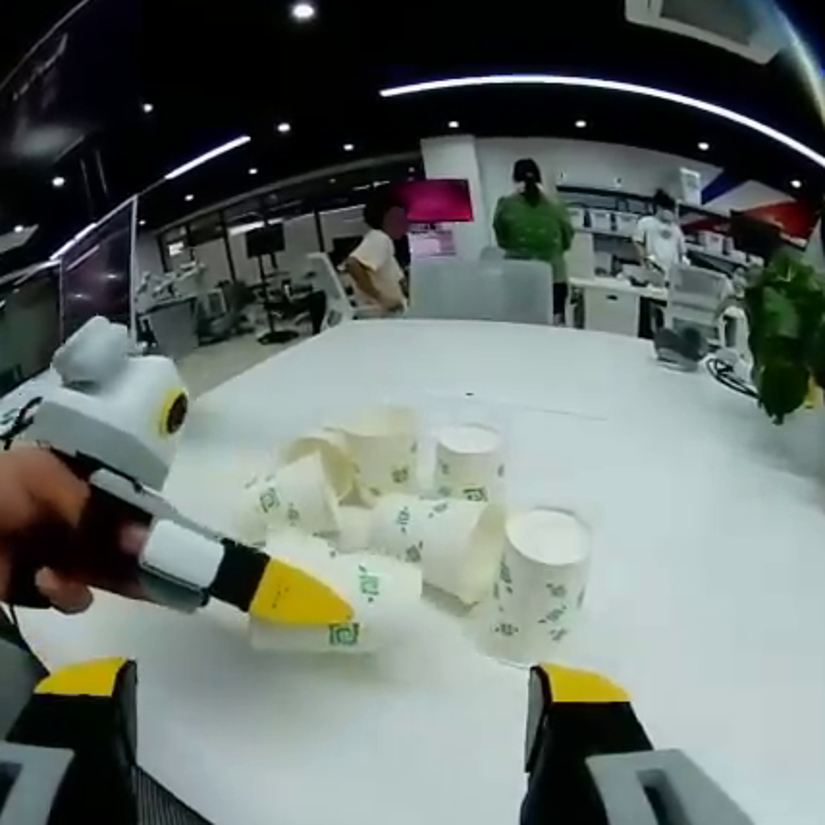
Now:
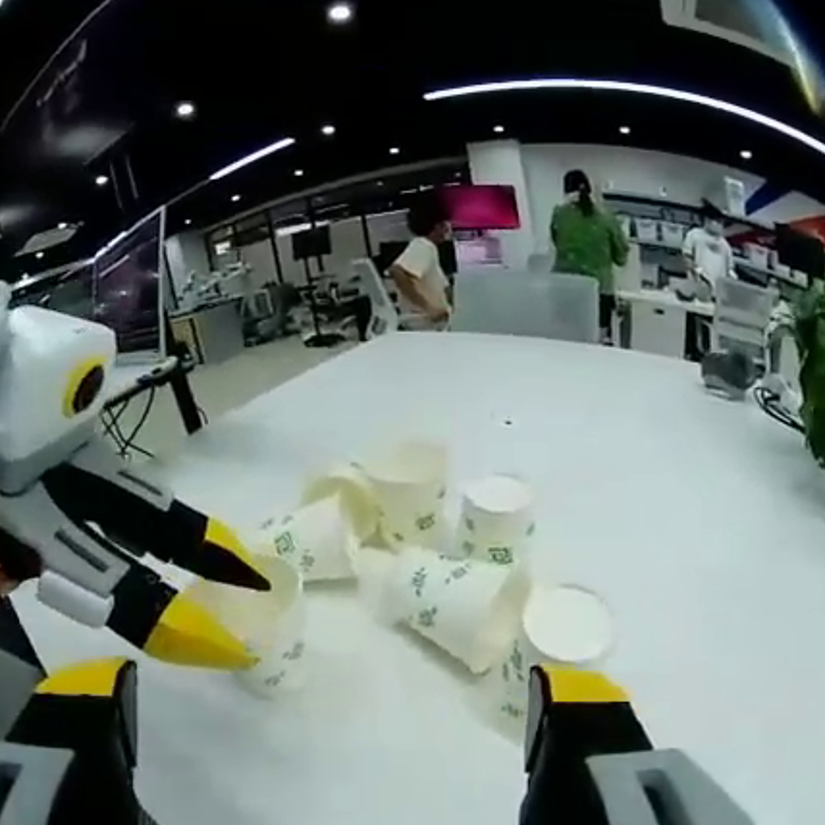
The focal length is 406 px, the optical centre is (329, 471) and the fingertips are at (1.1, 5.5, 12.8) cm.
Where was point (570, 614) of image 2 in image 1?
[548, 531]
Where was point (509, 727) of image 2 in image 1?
[505, 648]
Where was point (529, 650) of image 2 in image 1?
[515, 559]
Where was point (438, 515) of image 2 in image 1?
[412, 470]
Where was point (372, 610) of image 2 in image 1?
[359, 553]
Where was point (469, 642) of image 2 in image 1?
[456, 576]
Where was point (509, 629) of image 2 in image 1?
[492, 558]
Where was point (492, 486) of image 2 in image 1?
[463, 433]
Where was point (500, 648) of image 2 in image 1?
[486, 579]
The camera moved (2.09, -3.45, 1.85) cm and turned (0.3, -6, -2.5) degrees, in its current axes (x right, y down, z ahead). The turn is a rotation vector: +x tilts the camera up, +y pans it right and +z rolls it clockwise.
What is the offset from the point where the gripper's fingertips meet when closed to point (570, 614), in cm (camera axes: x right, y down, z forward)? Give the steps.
Match in image 1: (548, 531)
Lens distortion: too large to triangulate
Depth ≈ 17.5 cm
Right of the camera ≈ 12.5 cm
Down from the camera ≈ 7.5 cm
From the fingertips = (right, down, depth) - fingertips = (12.5, 7.5, 17.5) - (1.1, 5.5, 12.8) = (11.4, 2.0, 4.7) cm
Is that point where the fingertips would close? no
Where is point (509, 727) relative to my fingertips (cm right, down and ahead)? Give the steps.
Match in image 1: (505, 648)
Lens distortion: too large to triangulate
Depth ≈ 19.3 cm
Right of the camera ≈ 11.0 cm
Down from the camera ≈ 15.6 cm
From the fingertips = (right, down, depth) - fingertips = (11.0, 15.6, 19.3) - (1.1, 5.5, 12.8) = (9.9, 10.1, 6.5) cm
Is that point where the fingertips would close? no
